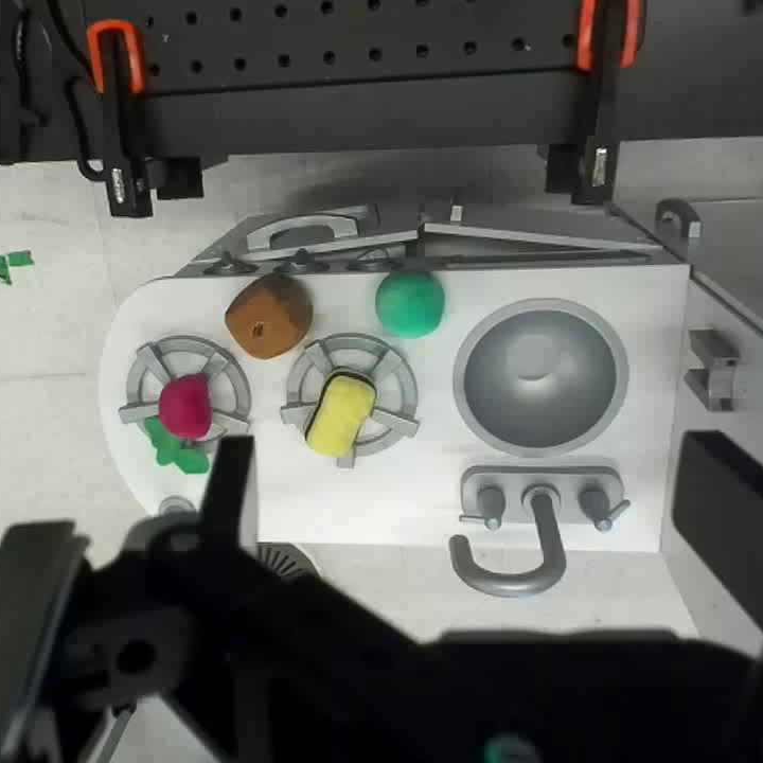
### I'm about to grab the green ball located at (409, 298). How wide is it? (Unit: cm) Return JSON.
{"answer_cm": 6.2}

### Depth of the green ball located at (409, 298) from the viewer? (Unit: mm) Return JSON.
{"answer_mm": 707}

